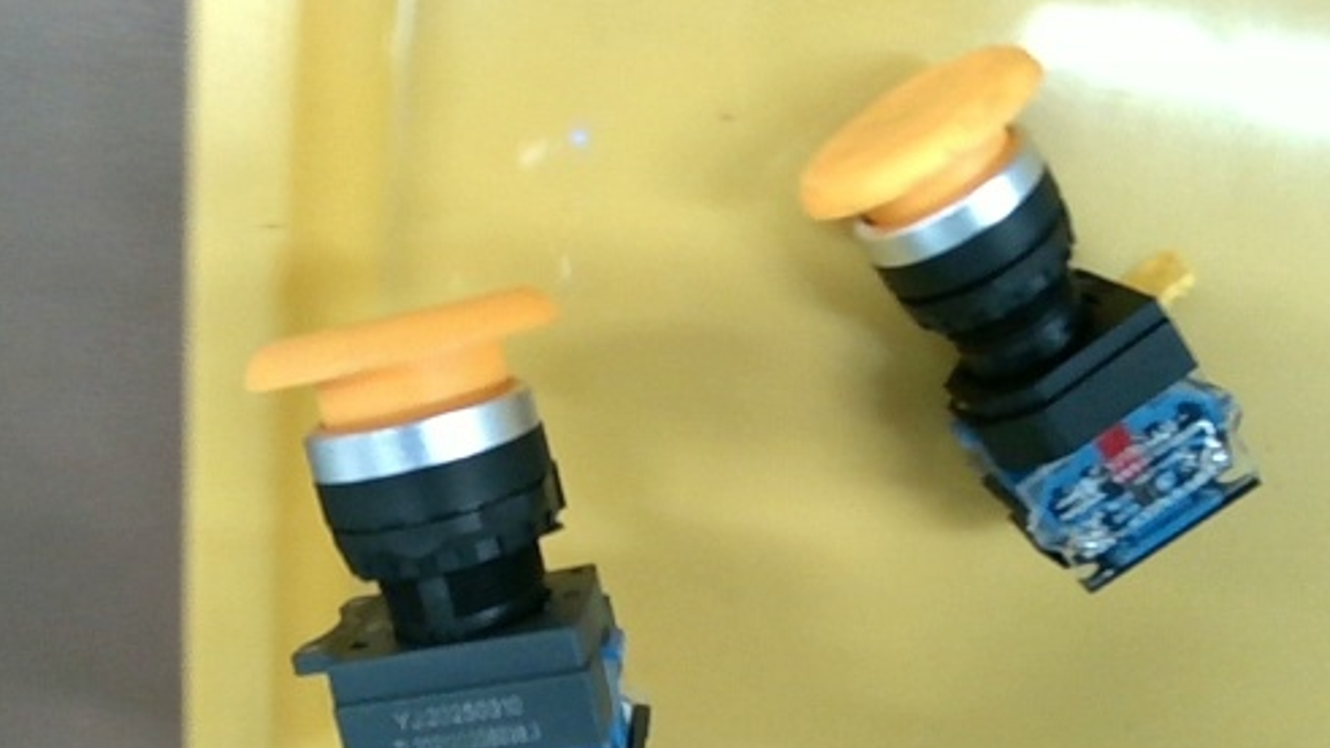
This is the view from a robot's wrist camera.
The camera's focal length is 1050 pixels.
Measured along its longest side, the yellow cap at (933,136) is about 3.7 cm.
